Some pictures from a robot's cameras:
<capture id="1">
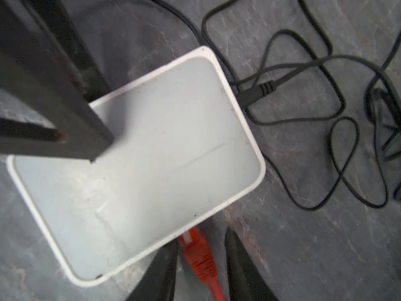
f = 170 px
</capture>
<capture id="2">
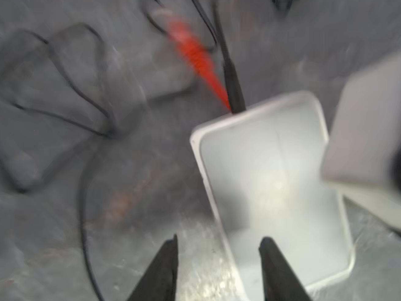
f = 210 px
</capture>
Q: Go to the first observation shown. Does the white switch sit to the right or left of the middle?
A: Left.
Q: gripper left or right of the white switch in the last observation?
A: Left.
